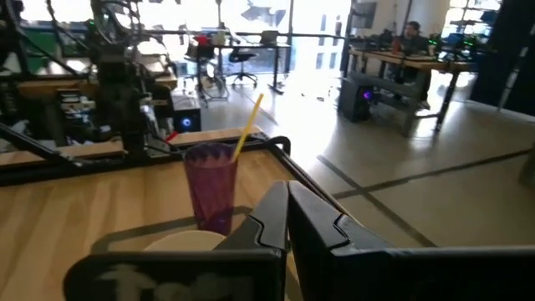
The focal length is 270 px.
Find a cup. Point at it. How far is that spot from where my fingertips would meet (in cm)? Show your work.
Where the fingertips would meet: pixel (292, 193), depth ≈ 10.9 cm
Cup: pixel (205, 153), depth ≈ 46.0 cm
Forward = object depth - fingertip depth = 46.0 - 10.9 = 35.1 cm
Right of the fingertips ≈ -11.3 cm
Down from the fingertips ≈ -0.9 cm
Straight-line distance = √(forward² + right² + down²) = √(35.1² + (-11.3)² + (-0.9)²) = 36.9 cm
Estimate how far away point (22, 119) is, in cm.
143.4
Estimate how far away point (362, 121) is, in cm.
349.4
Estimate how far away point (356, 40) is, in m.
3.823
